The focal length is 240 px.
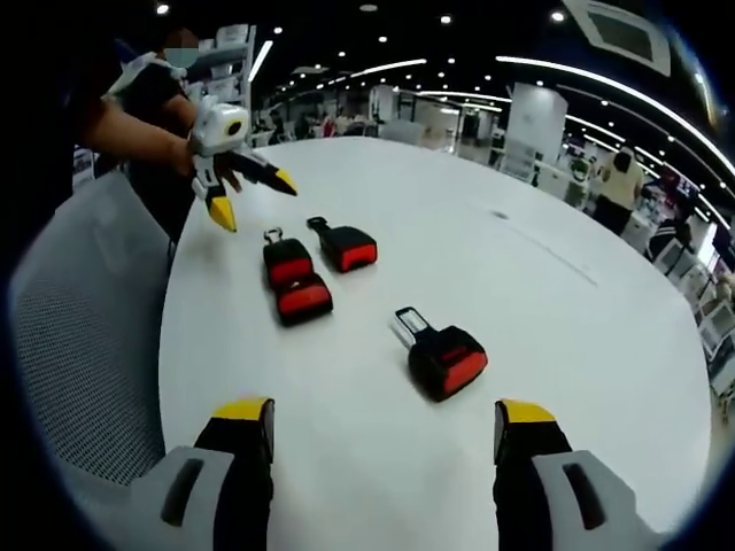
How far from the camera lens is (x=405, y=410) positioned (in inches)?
6.45

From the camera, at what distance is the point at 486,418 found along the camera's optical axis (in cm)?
15.6

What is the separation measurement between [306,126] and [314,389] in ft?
19.00

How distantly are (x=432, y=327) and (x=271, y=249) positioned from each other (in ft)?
0.66

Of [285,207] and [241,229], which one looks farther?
[285,207]

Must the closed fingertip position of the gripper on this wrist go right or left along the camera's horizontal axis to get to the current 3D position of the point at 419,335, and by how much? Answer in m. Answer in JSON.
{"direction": "right", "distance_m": 0.033}

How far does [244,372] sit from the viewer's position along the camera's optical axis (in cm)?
17.6

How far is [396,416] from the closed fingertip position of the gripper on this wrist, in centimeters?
5.0

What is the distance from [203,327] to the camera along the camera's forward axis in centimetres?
20.6

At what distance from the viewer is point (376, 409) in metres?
0.16

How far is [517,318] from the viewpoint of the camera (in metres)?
0.24

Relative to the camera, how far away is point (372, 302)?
9.88 inches

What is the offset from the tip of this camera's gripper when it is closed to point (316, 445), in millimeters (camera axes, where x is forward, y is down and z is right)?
(13, 49, -45)

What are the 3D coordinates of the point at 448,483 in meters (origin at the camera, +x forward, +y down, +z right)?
(0.118, 0.134, 0.049)

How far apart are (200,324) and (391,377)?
203mm

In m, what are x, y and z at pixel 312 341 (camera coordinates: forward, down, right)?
(0.208, 0.050, -0.056)

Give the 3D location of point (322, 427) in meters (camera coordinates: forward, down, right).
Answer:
(0.150, 0.101, -0.038)

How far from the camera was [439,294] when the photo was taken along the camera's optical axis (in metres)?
0.27

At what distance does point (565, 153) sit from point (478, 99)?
2.35 meters

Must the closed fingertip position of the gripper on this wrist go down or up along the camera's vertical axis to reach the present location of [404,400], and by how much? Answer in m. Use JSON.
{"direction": "down", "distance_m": 0.025}

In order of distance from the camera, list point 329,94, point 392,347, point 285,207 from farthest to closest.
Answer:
point 329,94, point 285,207, point 392,347

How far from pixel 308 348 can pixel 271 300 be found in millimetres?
78

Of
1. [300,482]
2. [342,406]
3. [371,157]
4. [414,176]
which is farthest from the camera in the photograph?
[371,157]

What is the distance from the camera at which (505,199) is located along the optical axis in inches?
23.71

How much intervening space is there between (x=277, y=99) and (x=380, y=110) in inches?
98.14

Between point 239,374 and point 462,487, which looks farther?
point 239,374

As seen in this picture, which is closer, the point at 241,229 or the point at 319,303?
the point at 319,303
